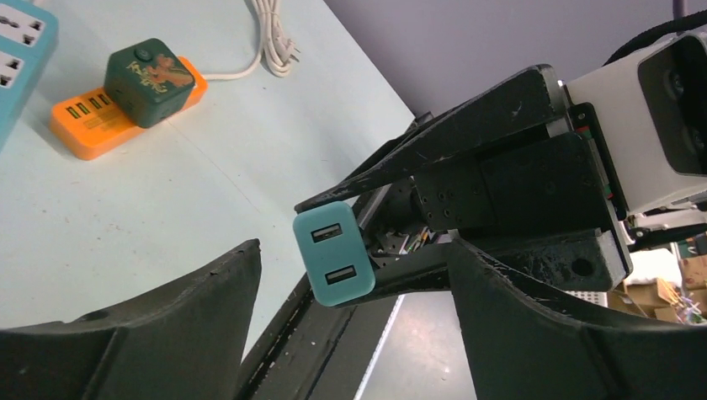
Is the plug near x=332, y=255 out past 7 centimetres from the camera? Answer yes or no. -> Yes
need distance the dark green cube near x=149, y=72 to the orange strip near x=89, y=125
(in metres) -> 0.078 metres
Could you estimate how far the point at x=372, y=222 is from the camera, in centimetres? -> 56.9 centimetres
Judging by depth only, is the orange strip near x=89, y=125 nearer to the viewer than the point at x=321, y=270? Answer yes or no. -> No
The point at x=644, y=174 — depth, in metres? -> 0.136 metres
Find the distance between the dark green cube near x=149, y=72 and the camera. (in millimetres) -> 333 millimetres
